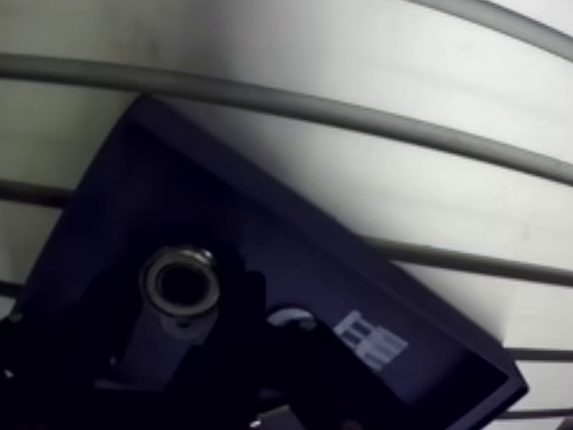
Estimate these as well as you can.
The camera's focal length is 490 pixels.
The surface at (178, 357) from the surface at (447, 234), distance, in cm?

around 12.6 cm

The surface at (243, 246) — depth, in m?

around 0.184 m

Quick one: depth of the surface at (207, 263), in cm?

around 17.2 cm

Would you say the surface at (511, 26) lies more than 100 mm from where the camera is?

yes

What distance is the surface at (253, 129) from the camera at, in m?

around 0.169 m

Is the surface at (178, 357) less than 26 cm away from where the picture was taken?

yes

